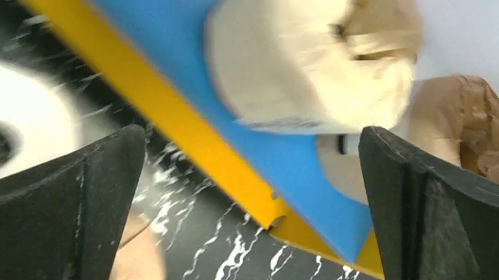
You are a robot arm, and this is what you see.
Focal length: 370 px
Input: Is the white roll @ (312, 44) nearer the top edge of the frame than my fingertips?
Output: yes
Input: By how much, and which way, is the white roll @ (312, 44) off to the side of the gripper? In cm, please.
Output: 3.0 right
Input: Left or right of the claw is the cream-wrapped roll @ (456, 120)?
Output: right
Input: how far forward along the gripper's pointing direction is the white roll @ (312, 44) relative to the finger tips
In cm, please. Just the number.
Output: 6.0
